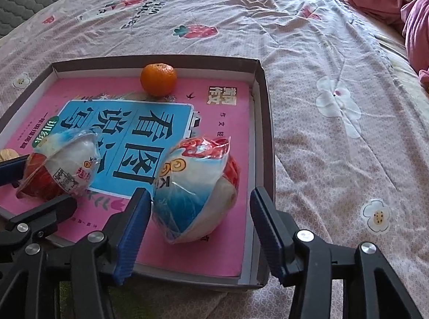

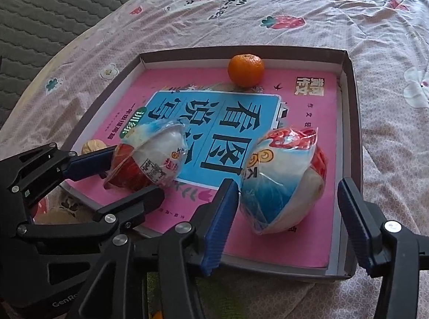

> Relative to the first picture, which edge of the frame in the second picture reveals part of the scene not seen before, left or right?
Left.
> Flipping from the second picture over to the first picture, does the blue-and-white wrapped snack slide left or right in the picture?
Left.
